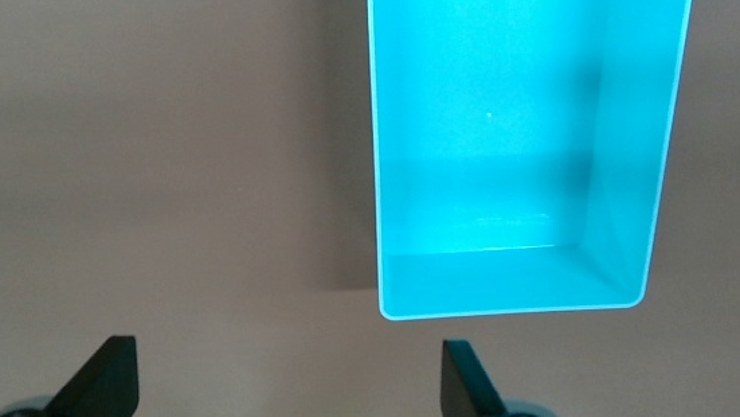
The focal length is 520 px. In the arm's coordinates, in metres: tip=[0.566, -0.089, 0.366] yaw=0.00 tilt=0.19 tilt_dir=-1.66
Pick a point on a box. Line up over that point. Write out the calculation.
Box: pixel (633, 105)
Where the gripper would land: (319, 111)
Offset right in the image ≈ 0.274 m
Offset up in the image ≈ 0.015 m
Image right, in the arm's axes = (cos(yaw), sin(yaw)) = (cos(0.00), sin(0.00)) = (1.000, 0.000)
Image up, in the arm's axes = (-sin(yaw), cos(yaw)) = (0.000, 1.000)
Move = offset right * image right + offset up * image up = 0.274 * (1.000, 0.000) + 0.015 * (0.000, 1.000) = (0.274, 0.015) m
New position = tip + move = (0.566, -0.089) + (0.274, 0.015) = (0.840, -0.074) m
Distance to move = sqrt(0.274^2 + 0.015^2) = 0.274 m
Already lined up (within 0.02 m)? 0.274 >= 0.02, so no
